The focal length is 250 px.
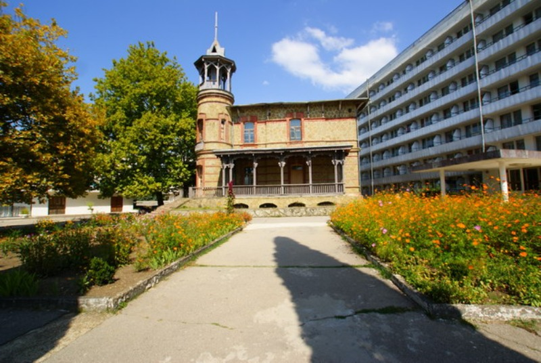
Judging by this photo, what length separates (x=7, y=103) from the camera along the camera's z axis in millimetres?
8992

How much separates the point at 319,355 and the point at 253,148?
20.0 meters

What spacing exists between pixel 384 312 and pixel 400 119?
134 ft

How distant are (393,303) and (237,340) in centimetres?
243

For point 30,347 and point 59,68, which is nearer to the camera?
point 30,347

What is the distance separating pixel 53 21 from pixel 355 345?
1597 cm

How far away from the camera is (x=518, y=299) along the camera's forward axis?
345 cm

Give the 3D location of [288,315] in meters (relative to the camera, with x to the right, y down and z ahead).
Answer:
(0.25, 1.88, 3.47)

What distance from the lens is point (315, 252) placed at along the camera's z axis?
7.14 meters

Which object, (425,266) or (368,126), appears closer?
(425,266)

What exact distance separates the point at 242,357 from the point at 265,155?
1922 cm

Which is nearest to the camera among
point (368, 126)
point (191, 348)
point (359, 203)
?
point (191, 348)

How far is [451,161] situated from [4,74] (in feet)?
70.0

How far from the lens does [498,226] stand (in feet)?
15.1

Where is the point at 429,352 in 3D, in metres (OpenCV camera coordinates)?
(1.68, 1.81, 2.62)

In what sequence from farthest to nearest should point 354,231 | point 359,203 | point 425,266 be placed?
1. point 359,203
2. point 354,231
3. point 425,266

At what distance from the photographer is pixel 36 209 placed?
31469mm

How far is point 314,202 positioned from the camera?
1978cm

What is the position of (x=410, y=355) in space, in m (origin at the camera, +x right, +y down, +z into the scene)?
(1.44, 1.80, 2.55)

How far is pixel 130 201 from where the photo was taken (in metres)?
36.0

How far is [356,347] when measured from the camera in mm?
2715

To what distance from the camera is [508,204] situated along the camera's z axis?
5.22 metres

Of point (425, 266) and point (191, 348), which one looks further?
point (425, 266)
